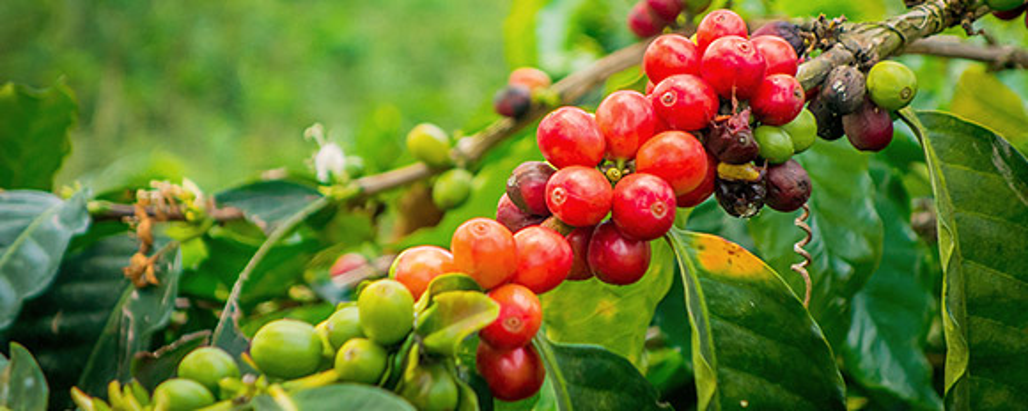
est. distance the green unripe coffee cherry near 286,349 to the coffee cherry near 674,160: 95 millimeters
the green unripe coffee cherry near 286,349 grasp width: 12 millimeters
width across the coffee cherry near 674,160: 16 millimeters
